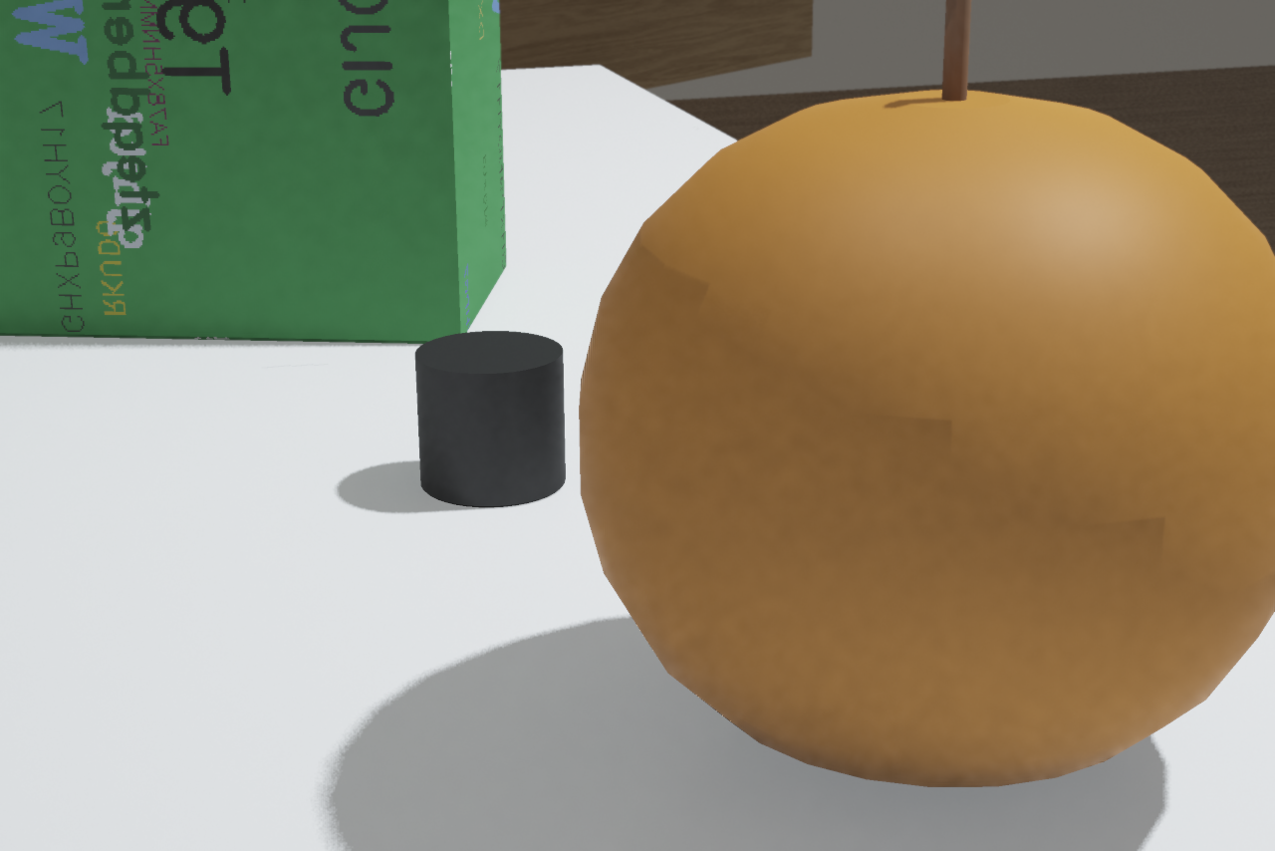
[request] Tell me the distance from the viewpoint to the cap near <491, 418>.
1: 28.5 cm
2: 14.7 cm
[reply] 1
[request] Straight-line distance, the surface at <1249, 653> to the cap near <491, 418>?
1: 16.0 cm
2: 7.4 cm
3: 10.9 cm
[reply] 3
[request] I need the actual distance from the surface at <1064, 556> to the surface at <723, 244>, not the on-screen one.
1: 3.1 cm
2: 4.3 cm
[reply] 2
[request] In this image, which is closer: the surface at <887, 206> or the surface at <1249, 653>?
1: the surface at <1249, 653>
2: the surface at <887, 206>
[reply] 2
[request] What's nearer the camera in this picture, the surface at <395, 178> or the surface at <771, 453>?
1: the surface at <395, 178>
2: the surface at <771, 453>
[reply] 2
[request] How far back from the lens is the surface at <1064, 556>?
1: 17.5 cm
2: 71.3 cm
3: 8.7 cm
4: 35.4 cm
[reply] 1
[request] Please estimate how far the surface at <887, 206> lies from the surface at <395, 178>.
1: 19.0 cm
2: 60.2 cm
3: 107.2 cm
4: 33.9 cm
[reply] 1
